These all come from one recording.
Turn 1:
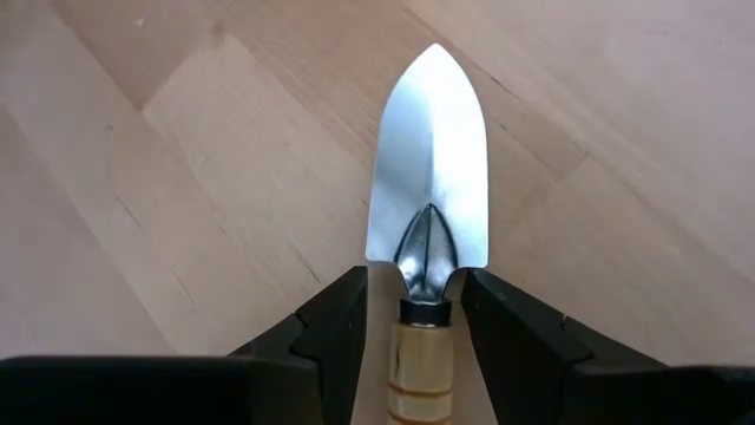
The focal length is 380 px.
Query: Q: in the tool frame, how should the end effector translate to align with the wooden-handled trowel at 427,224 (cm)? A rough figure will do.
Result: 0 centimetres to the right, then 2 centimetres up
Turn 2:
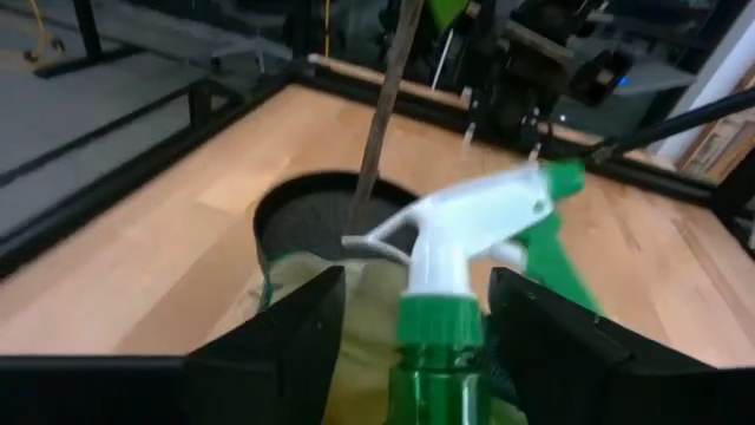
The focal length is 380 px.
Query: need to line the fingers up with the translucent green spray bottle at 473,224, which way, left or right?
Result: right
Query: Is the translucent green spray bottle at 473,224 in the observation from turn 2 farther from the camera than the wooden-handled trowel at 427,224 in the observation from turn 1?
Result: yes
